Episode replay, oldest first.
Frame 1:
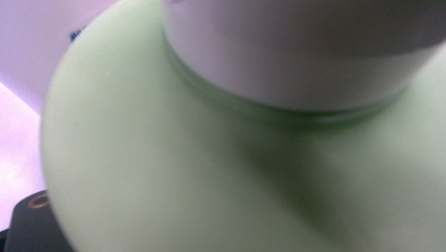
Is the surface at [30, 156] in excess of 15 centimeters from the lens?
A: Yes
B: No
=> A: Yes
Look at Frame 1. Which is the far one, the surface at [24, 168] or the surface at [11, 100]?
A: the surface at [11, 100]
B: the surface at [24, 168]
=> A: the surface at [11, 100]
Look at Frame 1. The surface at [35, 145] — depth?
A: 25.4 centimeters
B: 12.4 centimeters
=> A: 25.4 centimeters
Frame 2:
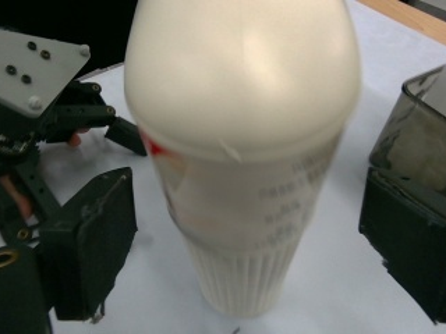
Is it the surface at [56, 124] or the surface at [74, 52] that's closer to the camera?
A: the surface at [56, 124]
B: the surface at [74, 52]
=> B: the surface at [74, 52]
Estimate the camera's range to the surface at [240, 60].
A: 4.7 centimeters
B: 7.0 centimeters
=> B: 7.0 centimeters
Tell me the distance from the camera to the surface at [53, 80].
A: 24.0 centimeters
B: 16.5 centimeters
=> B: 16.5 centimeters
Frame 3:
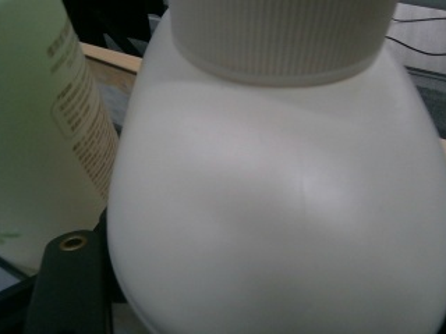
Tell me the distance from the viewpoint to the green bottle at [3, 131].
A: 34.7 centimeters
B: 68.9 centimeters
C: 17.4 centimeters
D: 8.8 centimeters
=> D: 8.8 centimeters
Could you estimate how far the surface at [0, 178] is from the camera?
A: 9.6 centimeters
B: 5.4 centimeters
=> A: 9.6 centimeters
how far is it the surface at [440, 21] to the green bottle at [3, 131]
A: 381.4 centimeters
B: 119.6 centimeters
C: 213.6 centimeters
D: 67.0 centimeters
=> C: 213.6 centimeters
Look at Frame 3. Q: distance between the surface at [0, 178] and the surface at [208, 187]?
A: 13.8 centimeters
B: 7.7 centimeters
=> B: 7.7 centimeters
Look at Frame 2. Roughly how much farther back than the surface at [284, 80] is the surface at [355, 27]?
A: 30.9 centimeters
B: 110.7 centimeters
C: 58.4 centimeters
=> A: 30.9 centimeters
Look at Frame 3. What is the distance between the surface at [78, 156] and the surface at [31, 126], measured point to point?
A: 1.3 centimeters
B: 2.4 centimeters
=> B: 2.4 centimeters
